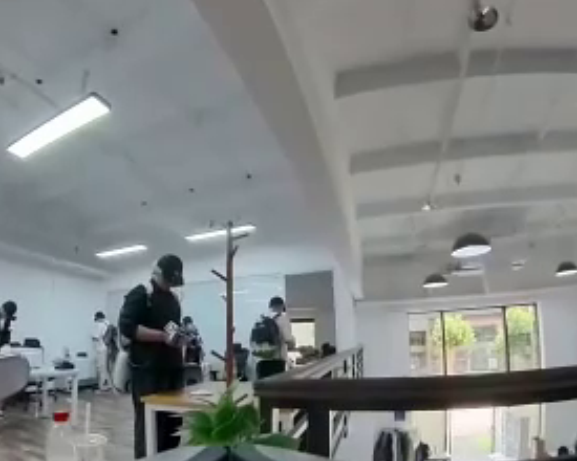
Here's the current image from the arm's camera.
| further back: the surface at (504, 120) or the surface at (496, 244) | The surface at (496, 244). |
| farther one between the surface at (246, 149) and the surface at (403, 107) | The surface at (246, 149). |
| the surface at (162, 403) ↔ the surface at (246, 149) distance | 375 cm. |
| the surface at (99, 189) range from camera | 513 cm. |
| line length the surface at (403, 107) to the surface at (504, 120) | 153 cm. |
